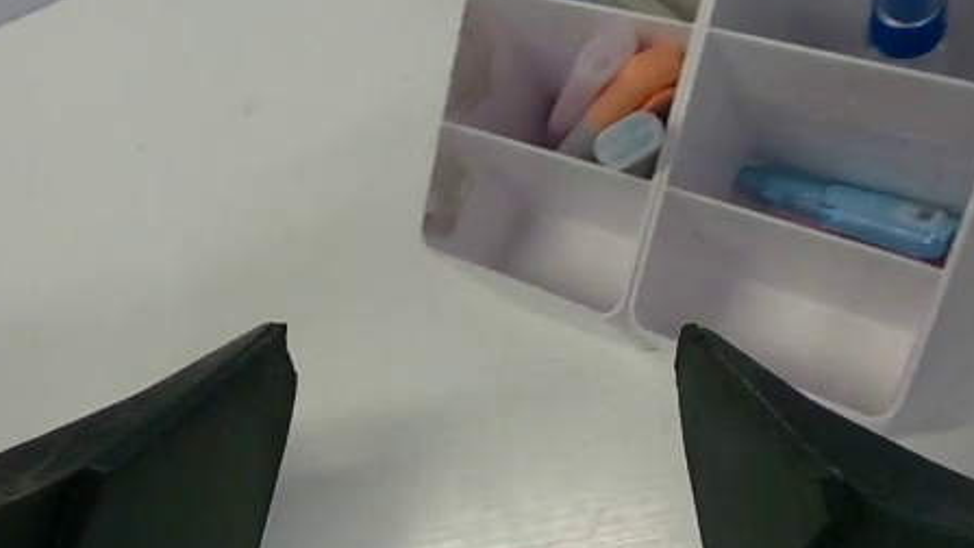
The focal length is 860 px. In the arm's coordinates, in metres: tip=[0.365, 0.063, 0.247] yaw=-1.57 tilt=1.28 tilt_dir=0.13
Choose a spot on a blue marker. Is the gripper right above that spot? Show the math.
Blue marker: pixel (918, 231)
Going straight down, the gripper lands at: (721, 478)
Gap right in the picture ≈ 0.085 m
Gap up in the picture ≈ 0.085 m
Picture right, in the arm's axes = (cos(yaw), sin(yaw)) = (cos(-1.57), sin(-1.57)) = (0.001, -1.000)
Picture up, in the arm's axes = (-sin(yaw), cos(yaw)) = (1.000, 0.001)
Move = gap right * picture right + gap up * picture up = 0.085 * (0.001, -1.000) + 0.085 * (1.000, 0.001) = (0.085, -0.085) m
Target = tip + move = (0.365, 0.063) + (0.085, -0.085) = (0.450, -0.022) m
Length of the move = sqrt(0.085^2 + (-0.085)^2) = 0.120 m
Lined up (within 0.02 m)? 0.120 >= 0.02, so no
